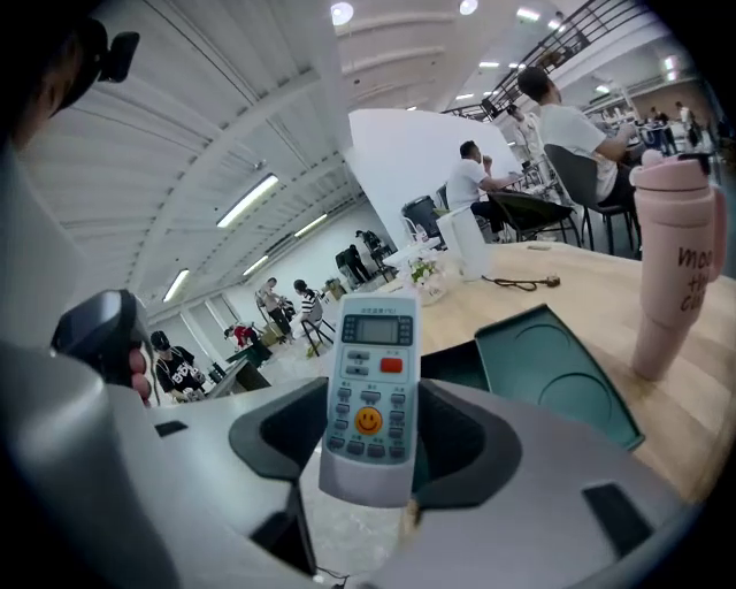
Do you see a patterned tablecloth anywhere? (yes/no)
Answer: no
remote control visible? (yes/no)
Answer: yes
